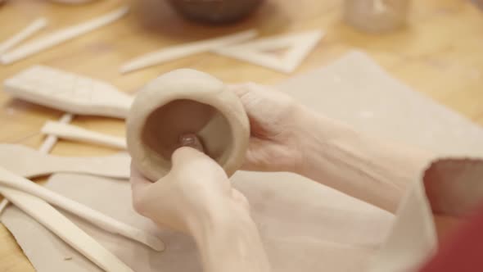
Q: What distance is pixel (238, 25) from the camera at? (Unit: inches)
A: 44.2 in.
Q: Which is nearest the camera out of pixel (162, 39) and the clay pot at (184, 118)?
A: The clay pot at (184, 118).
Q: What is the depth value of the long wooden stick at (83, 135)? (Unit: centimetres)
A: 93.5 cm.
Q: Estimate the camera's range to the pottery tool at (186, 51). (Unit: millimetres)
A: 1068 mm.
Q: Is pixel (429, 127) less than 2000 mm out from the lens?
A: Yes.
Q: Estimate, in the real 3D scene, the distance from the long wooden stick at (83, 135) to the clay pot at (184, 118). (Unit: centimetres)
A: 17.3 cm.
